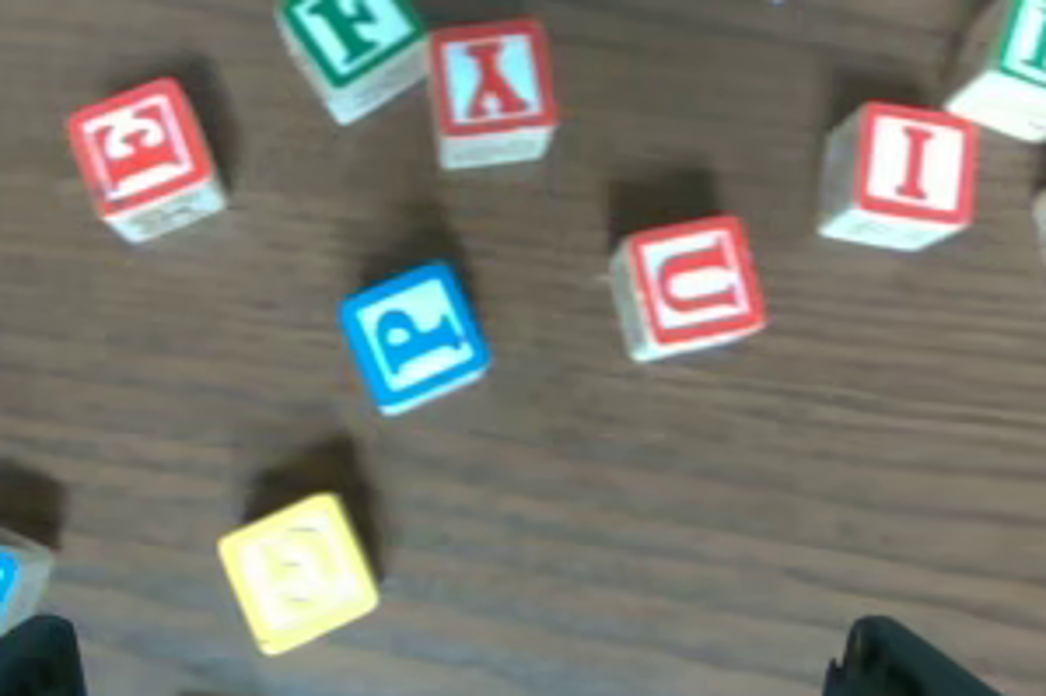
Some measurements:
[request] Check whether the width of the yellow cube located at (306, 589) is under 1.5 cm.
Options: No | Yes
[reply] No
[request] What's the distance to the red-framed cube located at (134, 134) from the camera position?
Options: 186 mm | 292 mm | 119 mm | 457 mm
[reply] 292 mm
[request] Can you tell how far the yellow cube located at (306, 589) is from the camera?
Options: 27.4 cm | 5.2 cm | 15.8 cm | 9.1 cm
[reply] 27.4 cm
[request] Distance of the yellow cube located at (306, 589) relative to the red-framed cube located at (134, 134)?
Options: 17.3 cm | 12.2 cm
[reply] 12.2 cm
